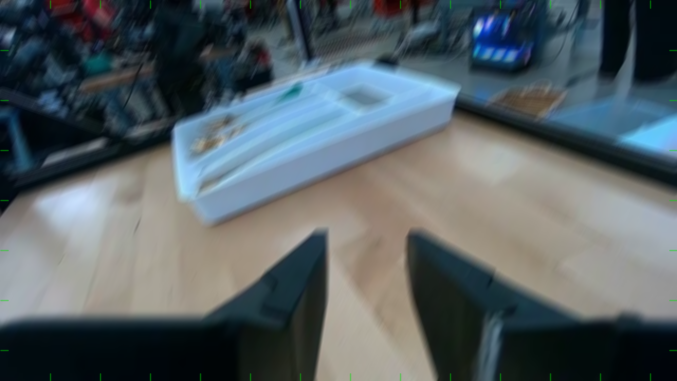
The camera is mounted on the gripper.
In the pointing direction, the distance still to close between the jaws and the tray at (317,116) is 0.436 m.
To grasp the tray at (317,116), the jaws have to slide left.
